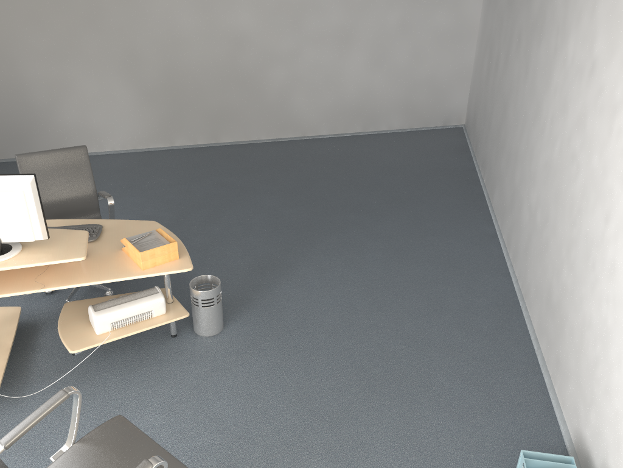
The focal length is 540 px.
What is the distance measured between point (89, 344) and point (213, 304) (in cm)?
91

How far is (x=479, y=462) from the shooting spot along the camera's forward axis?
9.25 feet

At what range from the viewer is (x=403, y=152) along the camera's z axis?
290 inches

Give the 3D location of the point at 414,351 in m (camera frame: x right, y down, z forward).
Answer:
(0.69, 0.79, 3.61)

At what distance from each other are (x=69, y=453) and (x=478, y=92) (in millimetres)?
6805

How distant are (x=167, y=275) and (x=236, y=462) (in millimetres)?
1262

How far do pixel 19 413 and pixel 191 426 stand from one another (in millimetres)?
992

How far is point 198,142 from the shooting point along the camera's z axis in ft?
24.4

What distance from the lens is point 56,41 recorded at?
639 centimetres

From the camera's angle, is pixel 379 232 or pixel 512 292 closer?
pixel 512 292

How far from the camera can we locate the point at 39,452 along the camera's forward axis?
2824mm

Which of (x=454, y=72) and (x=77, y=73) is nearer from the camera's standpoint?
(x=77, y=73)

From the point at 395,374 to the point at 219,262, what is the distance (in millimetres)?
1897

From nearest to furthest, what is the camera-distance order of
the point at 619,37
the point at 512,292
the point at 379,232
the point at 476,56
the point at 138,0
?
1. the point at 619,37
2. the point at 512,292
3. the point at 379,232
4. the point at 138,0
5. the point at 476,56

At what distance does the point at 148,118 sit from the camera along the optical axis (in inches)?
279

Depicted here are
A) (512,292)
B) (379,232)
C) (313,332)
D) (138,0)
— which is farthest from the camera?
(138,0)

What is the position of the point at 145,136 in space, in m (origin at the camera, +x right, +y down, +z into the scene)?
(-2.22, -1.29, 7.18)

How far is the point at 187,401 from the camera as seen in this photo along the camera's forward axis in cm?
317

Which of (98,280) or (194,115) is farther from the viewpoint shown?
(194,115)

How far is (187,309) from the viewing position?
3991 mm

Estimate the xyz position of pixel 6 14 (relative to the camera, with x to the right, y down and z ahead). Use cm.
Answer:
(-346, -249, 612)

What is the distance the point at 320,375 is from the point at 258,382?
0.39 meters

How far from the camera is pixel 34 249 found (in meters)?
2.94
